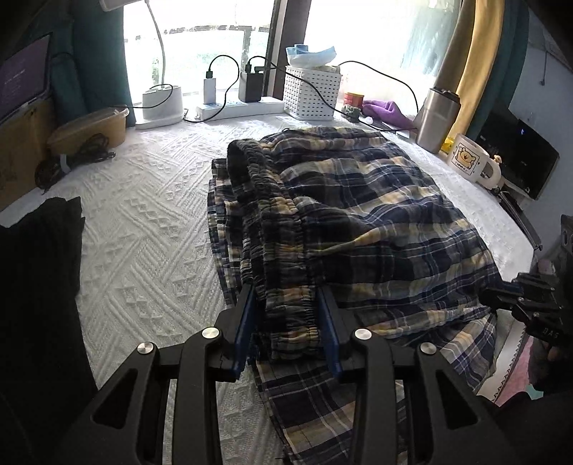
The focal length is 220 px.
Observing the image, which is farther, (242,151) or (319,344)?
(242,151)

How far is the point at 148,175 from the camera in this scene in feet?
0.73

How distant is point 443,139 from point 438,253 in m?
0.44

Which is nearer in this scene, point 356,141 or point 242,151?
point 242,151

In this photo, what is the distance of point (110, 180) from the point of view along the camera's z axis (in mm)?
207

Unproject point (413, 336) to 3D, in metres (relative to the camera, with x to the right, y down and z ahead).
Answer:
(0.086, 0.066, 0.117)

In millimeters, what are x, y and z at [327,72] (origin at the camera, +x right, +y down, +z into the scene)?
(89, -335, 347)

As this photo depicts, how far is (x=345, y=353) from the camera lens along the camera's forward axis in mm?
69

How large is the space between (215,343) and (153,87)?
51.8 centimetres

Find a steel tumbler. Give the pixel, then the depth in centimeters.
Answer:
(436, 121), 36.2 centimeters

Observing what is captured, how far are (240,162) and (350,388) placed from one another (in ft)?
0.53

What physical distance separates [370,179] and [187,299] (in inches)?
6.56

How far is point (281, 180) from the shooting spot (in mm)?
142

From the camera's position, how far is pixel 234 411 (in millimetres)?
90

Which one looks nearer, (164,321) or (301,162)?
(164,321)

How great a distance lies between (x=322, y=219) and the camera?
4.78 inches

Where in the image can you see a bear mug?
(469, 161)

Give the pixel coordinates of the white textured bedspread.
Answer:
(143,233)

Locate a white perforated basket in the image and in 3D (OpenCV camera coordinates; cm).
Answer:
(311, 93), at (5.6, -29.1, 37.4)

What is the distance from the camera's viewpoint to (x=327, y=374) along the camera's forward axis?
0.344 feet

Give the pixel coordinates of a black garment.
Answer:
[39, 268]

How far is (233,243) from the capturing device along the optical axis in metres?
0.16
